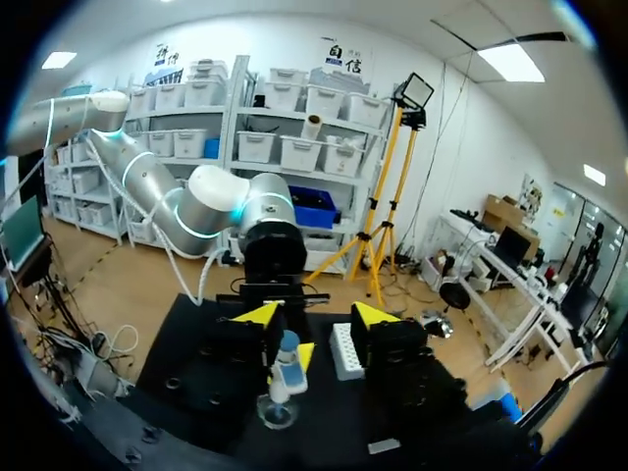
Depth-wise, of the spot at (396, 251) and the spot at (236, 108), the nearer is the spot at (236, 108).
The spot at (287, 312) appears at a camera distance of twenty-two centimetres.
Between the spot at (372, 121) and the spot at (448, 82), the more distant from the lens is the spot at (448, 82).
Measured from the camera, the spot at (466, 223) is one hundred sixty-eight centimetres away.
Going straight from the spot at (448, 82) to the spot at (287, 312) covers two hundred seventy-nine centimetres.
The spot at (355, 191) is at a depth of two hundred four centimetres.
